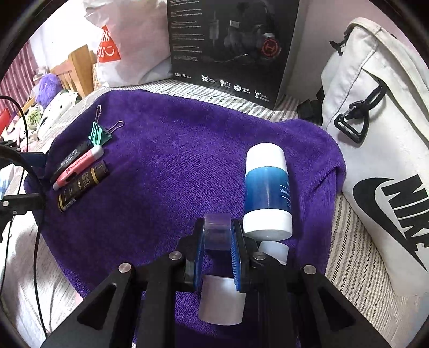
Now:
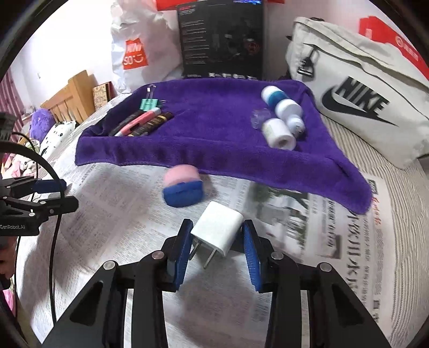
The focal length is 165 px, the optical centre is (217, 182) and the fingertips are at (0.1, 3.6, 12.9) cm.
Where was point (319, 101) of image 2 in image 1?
[350, 186]
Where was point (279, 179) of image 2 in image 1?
out of view
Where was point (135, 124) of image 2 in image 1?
[72, 173]
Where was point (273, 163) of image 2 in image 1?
out of view
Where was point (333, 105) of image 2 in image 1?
[369, 205]
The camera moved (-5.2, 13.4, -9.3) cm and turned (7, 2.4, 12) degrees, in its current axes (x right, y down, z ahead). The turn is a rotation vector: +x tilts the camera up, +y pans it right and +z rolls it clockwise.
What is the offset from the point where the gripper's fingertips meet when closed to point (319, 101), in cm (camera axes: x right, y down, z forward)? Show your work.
In image 1: (350, 186)
Lens distortion: too large to triangulate
Depth: about 22.4 cm
Right of the camera: about 17.8 cm
Down from the camera: about -14.2 cm
From the fingertips = (right, down, depth) - fingertips = (17.8, -14.2, 22.4) - (0.1, 3.6, 12.9) = (17.7, -17.8, 9.5) cm
Would the fingertips close on that exact spot? no
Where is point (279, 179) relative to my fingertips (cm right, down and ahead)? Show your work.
In image 1: out of view, so can't triangulate
Depth: about 14.1 cm
Right of the camera: about 5.5 cm
Down from the camera: about -0.2 cm
From the fingertips = (right, down, depth) - fingertips = (5.5, -0.2, 14.1) - (0.1, 3.6, 12.9) = (5.4, -3.8, 1.2) cm
Would the fingertips close on that exact spot? no
